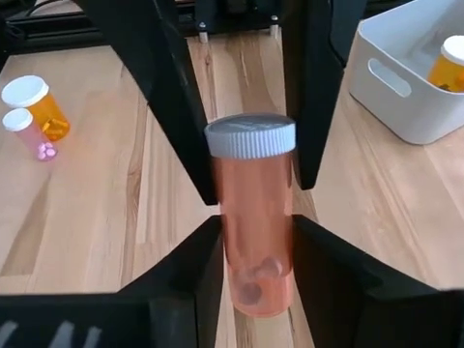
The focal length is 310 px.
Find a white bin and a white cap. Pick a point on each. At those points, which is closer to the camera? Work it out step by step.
White bin: pixel (423, 111), depth ≈ 30.2 cm
White cap: pixel (247, 135), depth ≈ 8.0 cm
Compare the depths: 8.0 < 30.2
Answer: white cap
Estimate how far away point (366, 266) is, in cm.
6.8
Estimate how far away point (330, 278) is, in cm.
7.1
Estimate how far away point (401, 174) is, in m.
0.323
